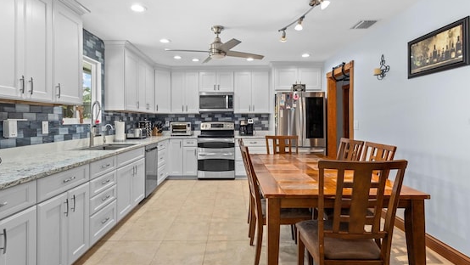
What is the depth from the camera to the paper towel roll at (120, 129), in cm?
386.3
